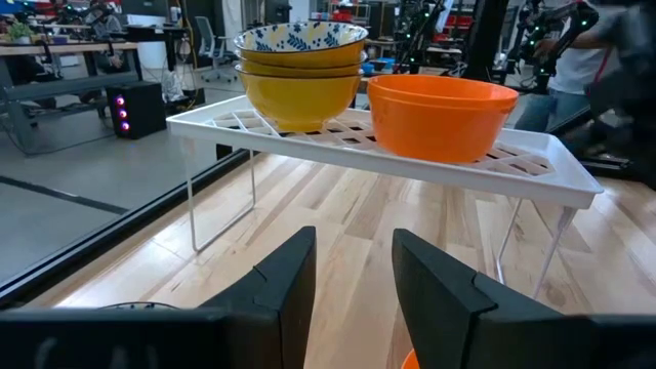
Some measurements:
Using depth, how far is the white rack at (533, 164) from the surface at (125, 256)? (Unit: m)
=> 0.417
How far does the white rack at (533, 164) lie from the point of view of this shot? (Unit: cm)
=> 27.3
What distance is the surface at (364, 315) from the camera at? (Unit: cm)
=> 30.8
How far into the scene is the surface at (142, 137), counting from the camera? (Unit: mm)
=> 3234
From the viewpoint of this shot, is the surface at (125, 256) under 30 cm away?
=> No.
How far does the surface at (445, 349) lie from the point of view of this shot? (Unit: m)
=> 0.071
